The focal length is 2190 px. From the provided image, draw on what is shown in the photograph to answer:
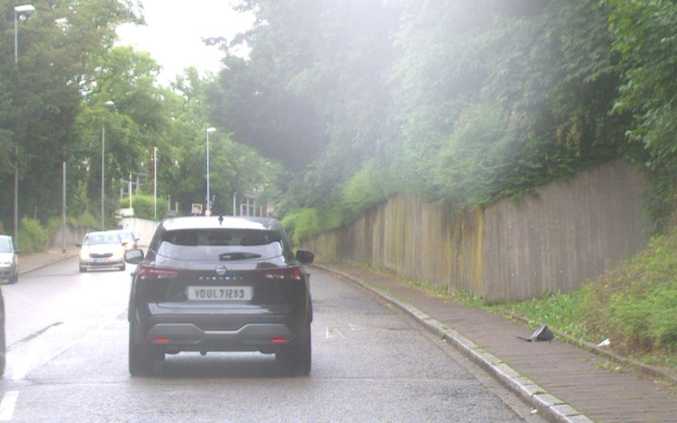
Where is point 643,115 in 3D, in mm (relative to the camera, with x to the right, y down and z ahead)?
(4720, -1475, 33932)

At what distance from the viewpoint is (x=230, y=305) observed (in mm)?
20840

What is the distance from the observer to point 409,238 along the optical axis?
65700 millimetres

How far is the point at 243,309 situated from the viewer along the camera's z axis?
67.8 ft

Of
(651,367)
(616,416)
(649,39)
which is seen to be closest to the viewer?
(616,416)

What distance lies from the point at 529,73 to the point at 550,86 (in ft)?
1.71

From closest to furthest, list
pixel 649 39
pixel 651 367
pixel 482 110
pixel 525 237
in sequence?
pixel 651 367 < pixel 649 39 < pixel 525 237 < pixel 482 110

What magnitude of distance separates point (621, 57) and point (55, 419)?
1710 cm

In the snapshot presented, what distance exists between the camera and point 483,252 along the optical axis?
139ft

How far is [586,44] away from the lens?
33.0 metres

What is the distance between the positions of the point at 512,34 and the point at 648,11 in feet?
38.5

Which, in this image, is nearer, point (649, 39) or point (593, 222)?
point (649, 39)

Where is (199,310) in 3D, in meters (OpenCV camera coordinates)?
(-1.33, 0.94, 20.82)

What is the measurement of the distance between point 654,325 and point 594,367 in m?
0.76

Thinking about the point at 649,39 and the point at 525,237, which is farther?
the point at 525,237

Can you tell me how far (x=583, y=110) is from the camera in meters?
37.6

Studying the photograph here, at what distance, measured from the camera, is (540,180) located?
38.0 meters

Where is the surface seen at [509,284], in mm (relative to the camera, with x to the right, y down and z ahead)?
(2952, 1254, 37763)

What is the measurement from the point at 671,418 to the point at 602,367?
5.44 m

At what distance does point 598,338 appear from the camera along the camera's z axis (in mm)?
24840

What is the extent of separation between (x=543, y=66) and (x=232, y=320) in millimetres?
14141

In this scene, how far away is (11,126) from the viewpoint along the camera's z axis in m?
69.6

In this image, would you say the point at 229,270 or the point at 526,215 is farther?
the point at 526,215
